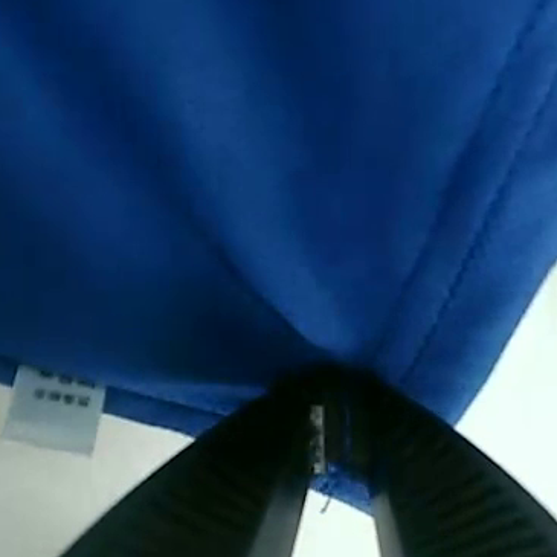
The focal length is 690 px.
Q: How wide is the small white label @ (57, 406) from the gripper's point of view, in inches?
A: 0.6
